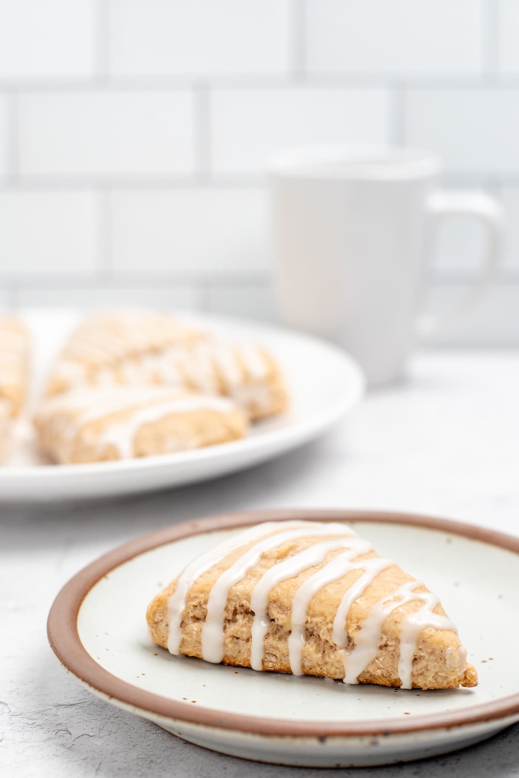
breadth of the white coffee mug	11.2 centimeters
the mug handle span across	4.1 centimeters
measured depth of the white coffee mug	65.4 centimeters
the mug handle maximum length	7.0 centimeters
